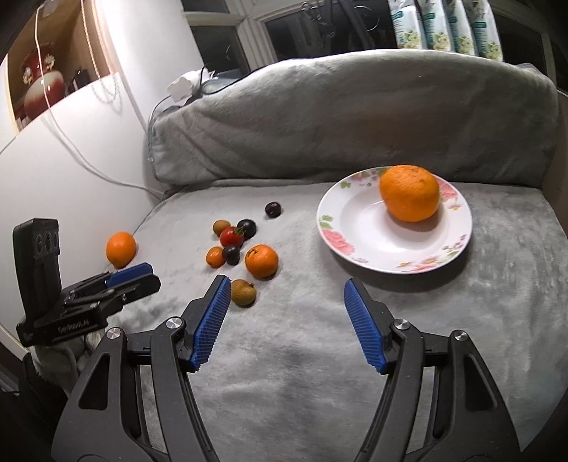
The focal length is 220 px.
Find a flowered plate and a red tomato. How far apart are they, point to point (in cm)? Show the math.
Flowered plate: pixel (355, 225), depth ~ 25.1 cm
Red tomato: pixel (231, 236), depth ~ 28.2 cm
Offset across the image ~ 15.5 cm
Depth offset = 28.2 - 25.1 = 3.1 cm
Straight-line distance = sqrt(offset across the image**2 + depth offset**2) = sqrt(15.5**2 + 3.1**2) = 15.8 cm
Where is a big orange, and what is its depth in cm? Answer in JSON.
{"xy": [409, 189], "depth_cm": 19.8}
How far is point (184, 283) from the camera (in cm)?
27.1
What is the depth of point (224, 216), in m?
0.367
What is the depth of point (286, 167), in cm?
37.1
